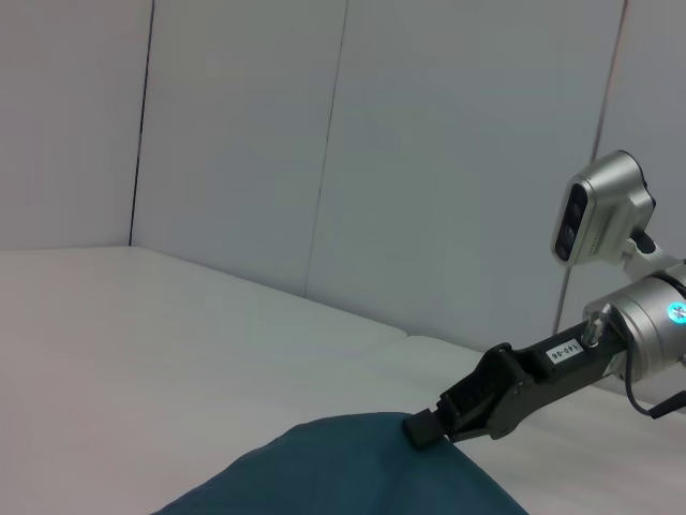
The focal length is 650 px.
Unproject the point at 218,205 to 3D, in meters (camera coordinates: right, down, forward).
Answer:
(-0.205, -0.098, 1.136)

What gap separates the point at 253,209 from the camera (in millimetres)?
1098

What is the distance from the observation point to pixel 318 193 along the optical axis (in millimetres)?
1029

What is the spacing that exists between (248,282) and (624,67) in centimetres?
63.6

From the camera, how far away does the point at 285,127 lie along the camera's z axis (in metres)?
1.052

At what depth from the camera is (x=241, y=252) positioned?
1.118m

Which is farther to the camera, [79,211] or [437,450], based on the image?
[79,211]

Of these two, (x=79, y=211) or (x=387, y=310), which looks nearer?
(x=387, y=310)

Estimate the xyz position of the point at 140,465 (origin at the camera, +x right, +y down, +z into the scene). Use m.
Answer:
(-0.134, 0.140, 0.453)

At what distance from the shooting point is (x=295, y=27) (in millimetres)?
1029

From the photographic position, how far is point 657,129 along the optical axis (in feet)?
2.560

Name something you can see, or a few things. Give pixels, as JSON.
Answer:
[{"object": "shirt", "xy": [343, 477]}]

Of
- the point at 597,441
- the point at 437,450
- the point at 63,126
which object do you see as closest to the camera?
the point at 437,450

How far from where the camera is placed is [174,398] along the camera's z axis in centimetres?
57.2

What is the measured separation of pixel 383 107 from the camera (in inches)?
37.82

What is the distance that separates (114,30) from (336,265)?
1.818ft

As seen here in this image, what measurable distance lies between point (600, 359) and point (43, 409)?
41.6 cm

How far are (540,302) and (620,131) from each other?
23.4 cm
